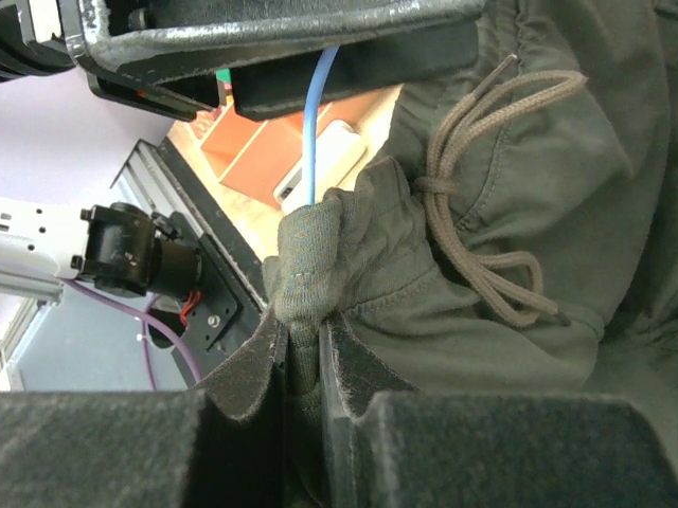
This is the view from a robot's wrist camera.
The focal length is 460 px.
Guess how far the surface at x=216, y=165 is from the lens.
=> I'd estimate 46.3 cm.
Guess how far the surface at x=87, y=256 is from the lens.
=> I'd estimate 42.0 cm.
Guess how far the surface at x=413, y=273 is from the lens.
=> I'd estimate 17.1 cm.
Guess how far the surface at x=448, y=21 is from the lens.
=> I'd estimate 9.9 cm.
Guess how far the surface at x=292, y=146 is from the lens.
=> I'd estimate 44.8 cm.
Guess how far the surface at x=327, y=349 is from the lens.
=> I'd estimate 9.9 cm.
